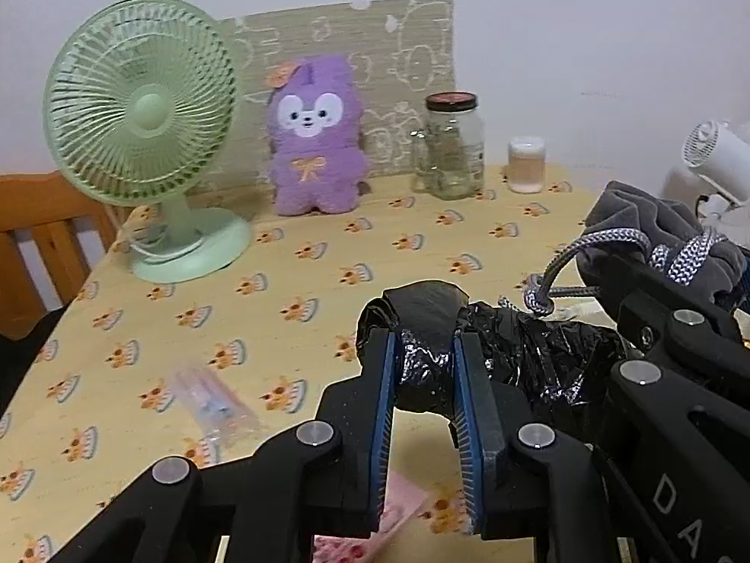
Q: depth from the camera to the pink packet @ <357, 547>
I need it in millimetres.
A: 223 millimetres.
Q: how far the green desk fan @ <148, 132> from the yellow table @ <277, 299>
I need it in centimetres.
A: 21.5 centimetres.
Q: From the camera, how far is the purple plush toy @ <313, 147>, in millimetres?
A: 609 millimetres.
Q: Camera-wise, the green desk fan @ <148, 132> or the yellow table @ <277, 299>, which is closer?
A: The green desk fan.
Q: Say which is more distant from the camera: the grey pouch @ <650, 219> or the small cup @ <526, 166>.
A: The small cup.
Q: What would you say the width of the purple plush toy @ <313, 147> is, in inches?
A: 5.0 inches.
